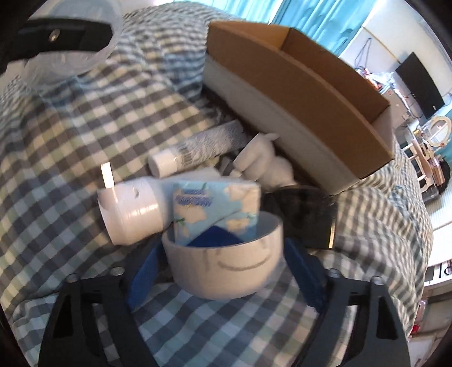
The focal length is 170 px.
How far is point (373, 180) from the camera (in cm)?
21.6
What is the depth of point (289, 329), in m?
0.076
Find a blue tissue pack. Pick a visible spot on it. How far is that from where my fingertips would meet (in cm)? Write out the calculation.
Where the fingertips would meet: at (227, 237), depth ≈ 12.9 cm
Blue tissue pack: at (228, 204), depth ≈ 10.0 cm
Forward = object depth - fingertip depth = 10.0 - 12.9 = -2.9 cm
Right of the fingertips ≈ 0.0 cm
Down from the fingertips ≈ -2.8 cm
Total distance = √(forward² + right² + down²) = √((-2.9)² + 0.0² + (-2.8)²) = 4.0 cm
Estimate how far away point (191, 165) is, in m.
0.148
